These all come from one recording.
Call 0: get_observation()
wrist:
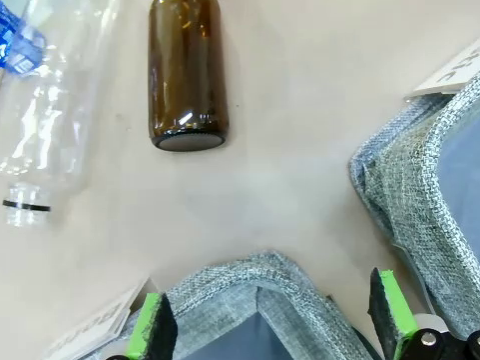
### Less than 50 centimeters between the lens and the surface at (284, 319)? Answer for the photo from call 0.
yep

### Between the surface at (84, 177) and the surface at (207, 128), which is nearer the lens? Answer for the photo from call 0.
the surface at (207, 128)

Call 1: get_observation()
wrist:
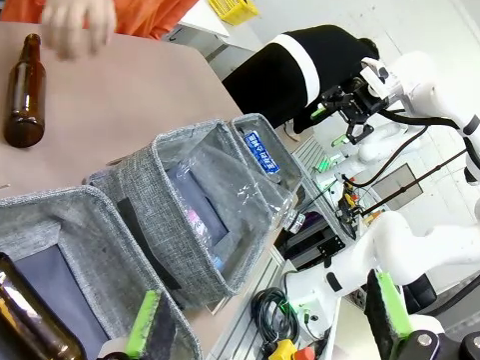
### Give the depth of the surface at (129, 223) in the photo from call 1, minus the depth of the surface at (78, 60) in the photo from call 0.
11.7 centimeters

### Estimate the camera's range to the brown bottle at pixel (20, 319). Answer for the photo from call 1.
24.8 centimeters

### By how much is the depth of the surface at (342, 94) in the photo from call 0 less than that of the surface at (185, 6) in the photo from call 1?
62.8 centimeters

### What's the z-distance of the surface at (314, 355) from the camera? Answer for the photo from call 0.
21.9 centimeters

